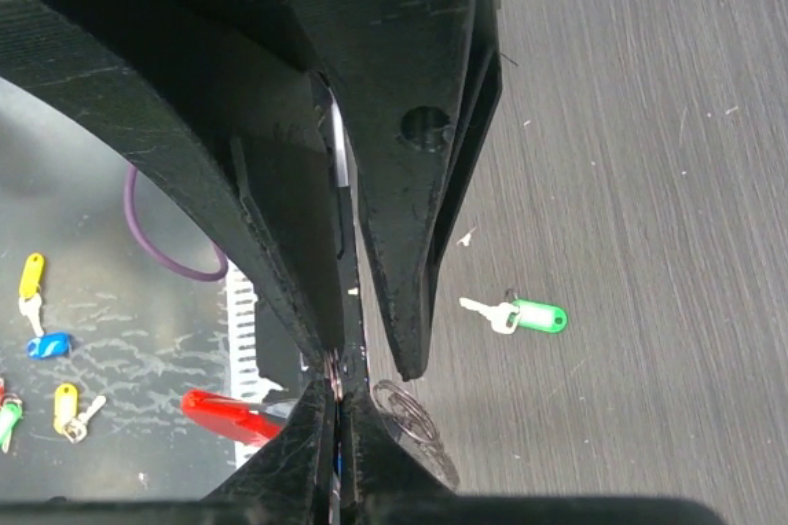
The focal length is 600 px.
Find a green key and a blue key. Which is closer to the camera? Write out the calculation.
Green key: pixel (542, 316), depth ≈ 49.5 cm
Blue key: pixel (52, 344), depth ≈ 58.8 cm
Comparison: 49.5 < 58.8
Closer: green key
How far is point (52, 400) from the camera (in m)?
0.59
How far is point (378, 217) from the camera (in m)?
0.11
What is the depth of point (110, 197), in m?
0.62
